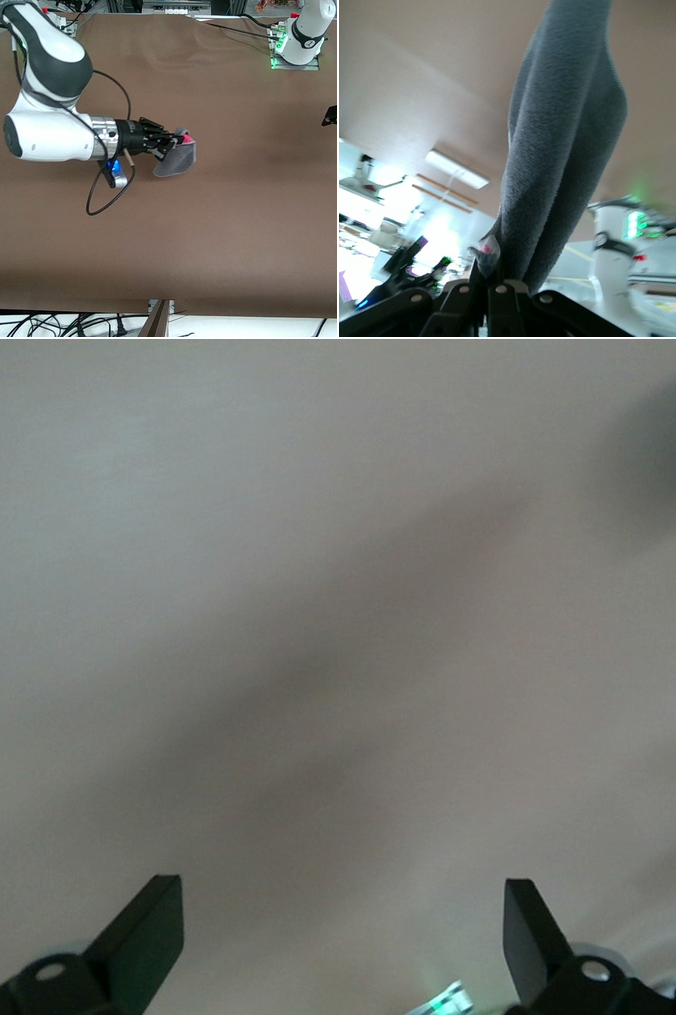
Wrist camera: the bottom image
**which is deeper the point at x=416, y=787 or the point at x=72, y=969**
The point at x=416, y=787.

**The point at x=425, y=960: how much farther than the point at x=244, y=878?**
7.8 cm.

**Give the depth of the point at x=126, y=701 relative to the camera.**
44.7 cm.

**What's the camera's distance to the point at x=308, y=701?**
48.2 cm.

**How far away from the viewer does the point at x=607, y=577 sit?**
52.4 cm.

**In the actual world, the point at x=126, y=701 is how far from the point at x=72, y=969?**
36.0 cm.

